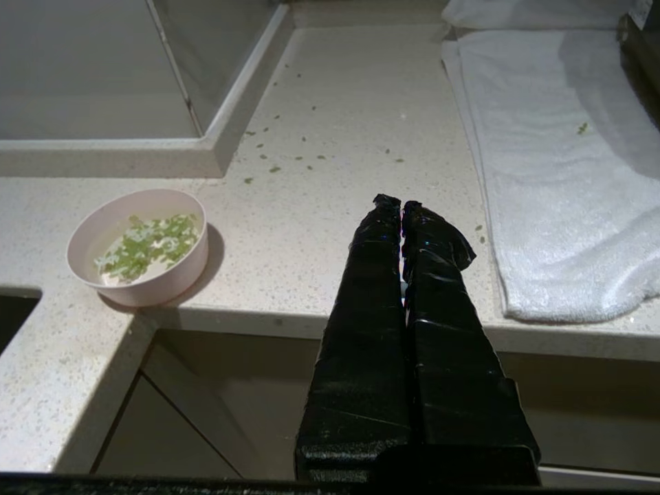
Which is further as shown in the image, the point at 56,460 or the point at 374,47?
the point at 374,47

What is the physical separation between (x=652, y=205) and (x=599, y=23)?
1.205ft

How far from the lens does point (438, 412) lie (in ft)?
0.238

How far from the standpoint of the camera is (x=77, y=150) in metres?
0.523

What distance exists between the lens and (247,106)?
590mm

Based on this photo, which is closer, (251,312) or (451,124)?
(251,312)

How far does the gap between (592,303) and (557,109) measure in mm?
292

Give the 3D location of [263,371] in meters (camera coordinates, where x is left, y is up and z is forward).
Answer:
(0.074, -0.139, 0.500)

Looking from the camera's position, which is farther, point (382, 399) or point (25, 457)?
point (25, 457)

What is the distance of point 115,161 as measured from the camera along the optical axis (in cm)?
52.5

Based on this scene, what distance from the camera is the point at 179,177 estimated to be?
52.5 centimetres

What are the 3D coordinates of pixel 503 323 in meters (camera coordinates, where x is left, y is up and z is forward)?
(-0.138, -0.061, 0.347)

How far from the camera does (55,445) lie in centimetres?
32.7

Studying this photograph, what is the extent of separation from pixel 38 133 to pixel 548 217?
22.11 inches

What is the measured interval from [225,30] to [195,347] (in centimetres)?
37.7

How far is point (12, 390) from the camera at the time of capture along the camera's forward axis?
36.2cm

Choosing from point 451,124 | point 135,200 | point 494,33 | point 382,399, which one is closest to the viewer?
point 382,399

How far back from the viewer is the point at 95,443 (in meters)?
0.354

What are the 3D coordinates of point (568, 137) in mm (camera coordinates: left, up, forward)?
(-267, 123, 488)

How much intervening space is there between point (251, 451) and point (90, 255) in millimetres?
447

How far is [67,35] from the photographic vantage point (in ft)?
1.429

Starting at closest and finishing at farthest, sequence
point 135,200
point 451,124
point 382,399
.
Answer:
point 382,399, point 135,200, point 451,124

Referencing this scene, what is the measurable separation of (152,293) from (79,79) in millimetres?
251
